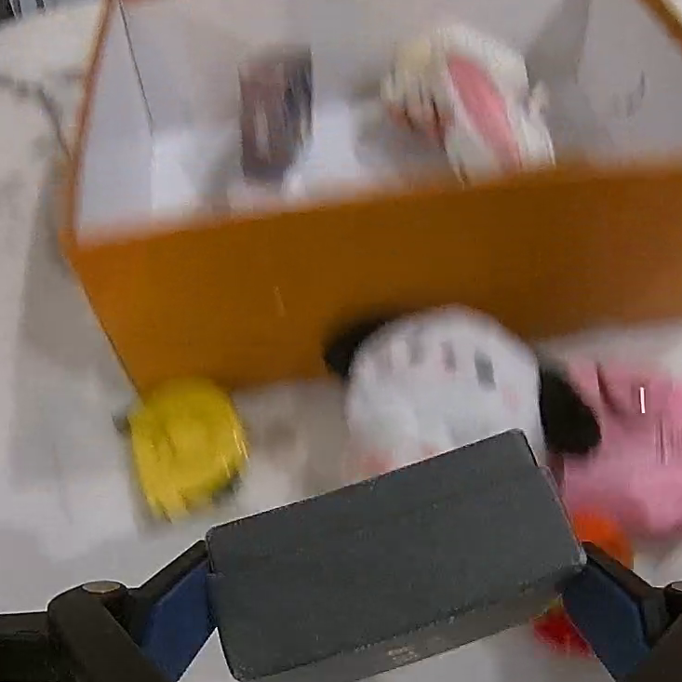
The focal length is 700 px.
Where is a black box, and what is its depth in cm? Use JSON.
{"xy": [444, 553], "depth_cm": 11.8}
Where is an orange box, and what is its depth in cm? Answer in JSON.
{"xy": [666, 175], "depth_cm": 24.2}
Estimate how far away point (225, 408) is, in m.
0.281
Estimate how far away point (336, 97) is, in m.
0.398
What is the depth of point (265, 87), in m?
0.354
